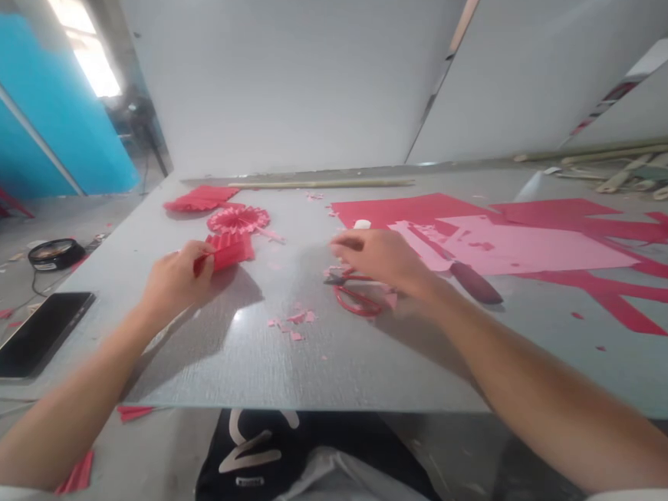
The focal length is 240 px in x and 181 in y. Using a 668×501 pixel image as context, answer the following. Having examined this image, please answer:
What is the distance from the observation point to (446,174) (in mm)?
926

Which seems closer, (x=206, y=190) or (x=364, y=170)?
(x=206, y=190)

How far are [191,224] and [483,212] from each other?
0.683m

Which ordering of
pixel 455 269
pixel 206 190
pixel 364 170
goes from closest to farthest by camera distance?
pixel 455 269, pixel 206 190, pixel 364 170

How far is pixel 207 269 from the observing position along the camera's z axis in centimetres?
29.3

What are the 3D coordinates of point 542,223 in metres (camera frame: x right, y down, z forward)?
(0.405, -0.073, 0.692)

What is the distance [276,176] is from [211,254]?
0.664 m

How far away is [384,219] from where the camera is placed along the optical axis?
2.113 feet

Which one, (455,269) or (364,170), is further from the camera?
(364,170)

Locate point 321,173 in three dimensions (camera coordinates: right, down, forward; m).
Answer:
(-0.049, -0.358, 0.898)

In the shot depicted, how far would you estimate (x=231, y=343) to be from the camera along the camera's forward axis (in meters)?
0.295

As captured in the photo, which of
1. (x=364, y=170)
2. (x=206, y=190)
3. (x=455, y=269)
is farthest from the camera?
(x=364, y=170)

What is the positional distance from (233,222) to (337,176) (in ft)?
1.497

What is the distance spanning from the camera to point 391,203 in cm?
72.3

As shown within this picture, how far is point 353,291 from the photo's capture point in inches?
16.16

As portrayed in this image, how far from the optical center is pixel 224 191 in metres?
0.705

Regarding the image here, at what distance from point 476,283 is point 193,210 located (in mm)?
606

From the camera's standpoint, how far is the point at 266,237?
51.4 centimetres

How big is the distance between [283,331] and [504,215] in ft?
2.035

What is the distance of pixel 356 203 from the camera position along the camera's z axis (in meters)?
0.706

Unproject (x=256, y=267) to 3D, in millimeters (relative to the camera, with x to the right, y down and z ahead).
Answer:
(-138, 42, 430)

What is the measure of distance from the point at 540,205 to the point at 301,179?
596 mm

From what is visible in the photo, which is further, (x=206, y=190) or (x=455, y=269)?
(x=206, y=190)
